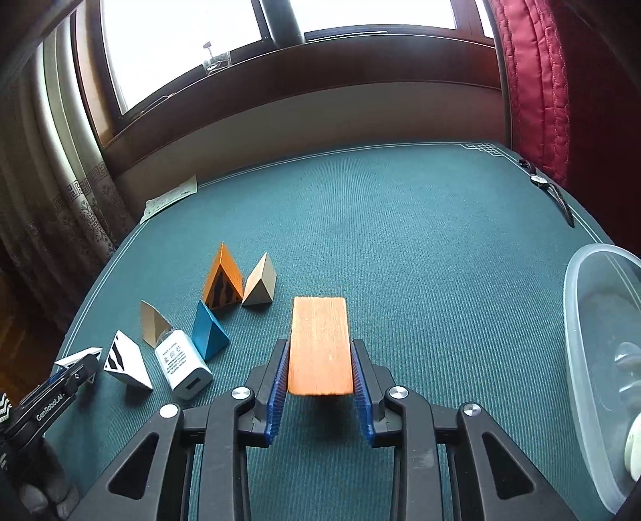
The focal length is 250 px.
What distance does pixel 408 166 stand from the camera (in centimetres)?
31.3

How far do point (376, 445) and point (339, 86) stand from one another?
0.537m

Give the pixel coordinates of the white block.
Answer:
[78,358]

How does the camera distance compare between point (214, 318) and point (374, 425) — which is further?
point (214, 318)

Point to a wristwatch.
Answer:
[549, 188]

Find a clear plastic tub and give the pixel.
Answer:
(593,361)

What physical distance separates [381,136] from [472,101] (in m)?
0.234

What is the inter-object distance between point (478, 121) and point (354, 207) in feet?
1.396

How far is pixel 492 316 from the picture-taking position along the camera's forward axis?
0.455ft

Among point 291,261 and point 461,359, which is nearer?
point 461,359

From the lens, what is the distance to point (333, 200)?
278 millimetres

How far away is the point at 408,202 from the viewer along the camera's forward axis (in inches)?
9.76

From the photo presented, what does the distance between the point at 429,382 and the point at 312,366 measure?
72 mm

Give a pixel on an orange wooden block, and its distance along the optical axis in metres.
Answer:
[319, 341], 0.111 metres

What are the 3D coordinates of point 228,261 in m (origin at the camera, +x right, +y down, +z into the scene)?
(-0.075, -0.016, 0.187)

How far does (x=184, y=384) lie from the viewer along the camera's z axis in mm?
133

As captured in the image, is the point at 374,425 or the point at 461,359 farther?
the point at 461,359

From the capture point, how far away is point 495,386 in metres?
0.108

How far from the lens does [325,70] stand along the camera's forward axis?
1.153 ft

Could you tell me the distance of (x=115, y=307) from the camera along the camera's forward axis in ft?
0.774

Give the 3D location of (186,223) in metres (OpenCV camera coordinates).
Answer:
(-0.211, -0.092, 0.336)
